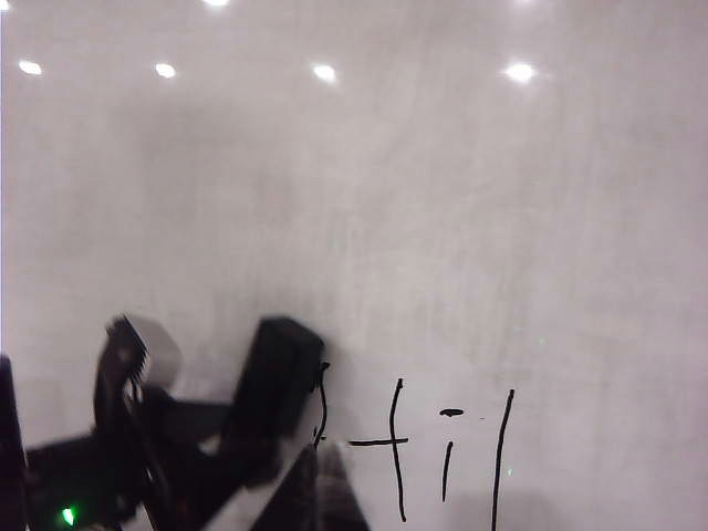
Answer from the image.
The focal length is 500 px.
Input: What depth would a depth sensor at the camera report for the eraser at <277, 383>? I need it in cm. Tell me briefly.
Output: Estimated at 35.4 centimetres.
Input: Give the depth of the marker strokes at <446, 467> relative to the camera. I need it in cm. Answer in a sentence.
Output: The marker strokes at <446, 467> sit about 37.3 centimetres away.
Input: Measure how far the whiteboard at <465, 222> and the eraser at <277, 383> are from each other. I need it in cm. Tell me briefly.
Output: Around 17.4 centimetres.
